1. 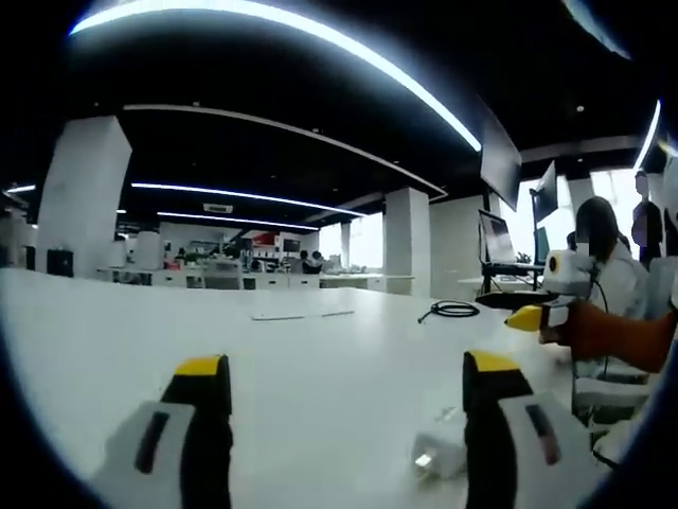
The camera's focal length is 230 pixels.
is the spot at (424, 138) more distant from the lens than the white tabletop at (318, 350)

yes

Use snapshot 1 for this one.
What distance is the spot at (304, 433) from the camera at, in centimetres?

~13cm

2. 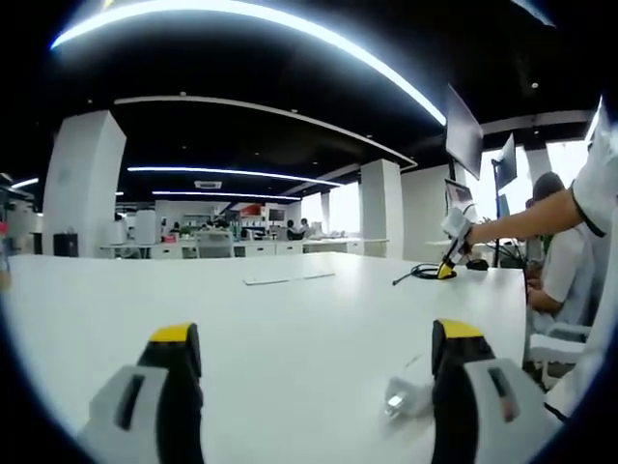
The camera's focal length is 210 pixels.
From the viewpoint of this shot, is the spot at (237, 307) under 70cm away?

yes

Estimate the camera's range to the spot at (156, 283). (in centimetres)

~44cm

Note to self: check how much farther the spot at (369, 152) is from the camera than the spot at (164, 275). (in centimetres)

~386cm

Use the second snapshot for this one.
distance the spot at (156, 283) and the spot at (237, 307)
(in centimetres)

~31cm

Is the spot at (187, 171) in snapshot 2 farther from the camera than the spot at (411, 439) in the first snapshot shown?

yes

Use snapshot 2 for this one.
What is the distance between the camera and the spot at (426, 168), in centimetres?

~463cm

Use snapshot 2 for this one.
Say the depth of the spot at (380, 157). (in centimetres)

~463cm

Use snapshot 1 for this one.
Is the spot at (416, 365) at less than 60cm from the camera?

yes

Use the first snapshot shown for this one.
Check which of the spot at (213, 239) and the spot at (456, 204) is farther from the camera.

the spot at (213, 239)

